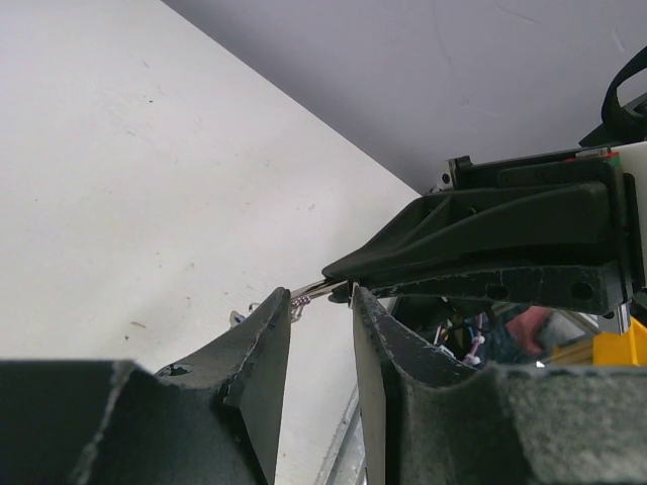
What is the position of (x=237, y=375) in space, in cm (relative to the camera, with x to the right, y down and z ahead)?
(-1.5, 2.2, 6.9)

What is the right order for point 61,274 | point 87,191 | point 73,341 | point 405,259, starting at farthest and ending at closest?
1. point 87,191
2. point 61,274
3. point 73,341
4. point 405,259

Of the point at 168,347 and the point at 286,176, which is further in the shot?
the point at 286,176

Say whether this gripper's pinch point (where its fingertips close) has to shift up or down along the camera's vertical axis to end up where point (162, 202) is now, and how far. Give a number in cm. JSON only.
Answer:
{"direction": "up", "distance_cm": 7.1}

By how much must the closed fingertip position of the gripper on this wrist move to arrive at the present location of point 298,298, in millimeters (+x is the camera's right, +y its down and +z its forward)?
(-13, 9, 59)

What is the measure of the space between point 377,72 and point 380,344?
2.249ft

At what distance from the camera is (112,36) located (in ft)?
1.952

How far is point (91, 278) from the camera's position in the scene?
393 millimetres

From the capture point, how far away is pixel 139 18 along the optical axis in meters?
0.646

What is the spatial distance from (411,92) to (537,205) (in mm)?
587

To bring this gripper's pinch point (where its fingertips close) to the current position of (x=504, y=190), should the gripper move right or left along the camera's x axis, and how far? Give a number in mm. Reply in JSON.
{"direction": "right", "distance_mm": 84}

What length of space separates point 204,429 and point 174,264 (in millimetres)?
417

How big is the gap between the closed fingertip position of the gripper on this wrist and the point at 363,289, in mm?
17

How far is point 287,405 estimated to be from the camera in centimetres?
41.3

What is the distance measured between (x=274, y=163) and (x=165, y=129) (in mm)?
159

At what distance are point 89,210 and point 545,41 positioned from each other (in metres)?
0.640

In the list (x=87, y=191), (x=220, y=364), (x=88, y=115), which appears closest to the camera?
(x=220, y=364)

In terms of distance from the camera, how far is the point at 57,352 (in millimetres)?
347

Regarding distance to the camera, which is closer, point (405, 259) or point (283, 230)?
point (405, 259)

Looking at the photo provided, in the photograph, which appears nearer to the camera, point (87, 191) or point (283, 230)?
point (87, 191)

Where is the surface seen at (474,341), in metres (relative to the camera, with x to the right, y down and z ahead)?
(0.224, 0.140, 0.586)

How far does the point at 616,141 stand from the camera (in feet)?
0.791

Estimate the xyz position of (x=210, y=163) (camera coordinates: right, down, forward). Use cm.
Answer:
(-15.6, -11.5, 54.6)

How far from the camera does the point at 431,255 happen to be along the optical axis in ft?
0.597

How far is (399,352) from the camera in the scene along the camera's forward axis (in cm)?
8.5

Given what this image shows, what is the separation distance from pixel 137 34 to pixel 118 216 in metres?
0.360

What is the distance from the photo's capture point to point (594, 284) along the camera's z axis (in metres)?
0.153
